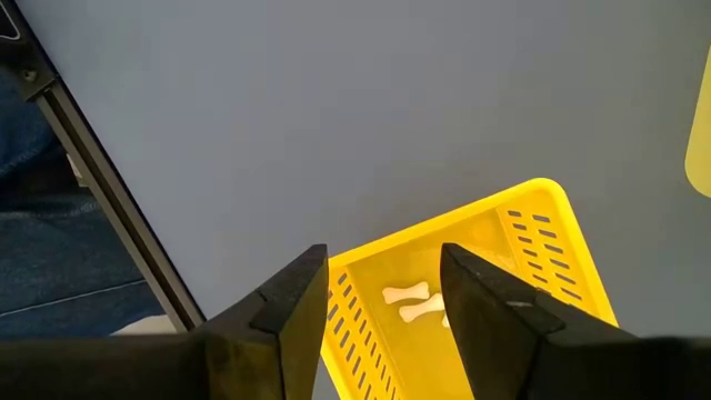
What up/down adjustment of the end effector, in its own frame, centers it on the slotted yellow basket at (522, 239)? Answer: Down: 0.027 metres.
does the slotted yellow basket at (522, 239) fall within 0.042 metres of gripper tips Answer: No.
